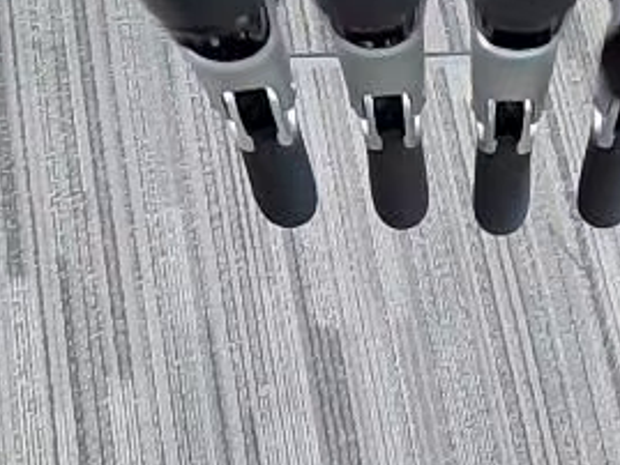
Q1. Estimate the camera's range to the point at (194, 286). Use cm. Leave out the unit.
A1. 61

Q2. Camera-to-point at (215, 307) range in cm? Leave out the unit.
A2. 60

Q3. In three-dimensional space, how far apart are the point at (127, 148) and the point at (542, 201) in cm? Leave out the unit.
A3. 37

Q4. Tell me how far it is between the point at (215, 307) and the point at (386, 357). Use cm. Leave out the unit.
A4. 14

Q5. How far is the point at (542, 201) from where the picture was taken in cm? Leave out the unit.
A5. 64

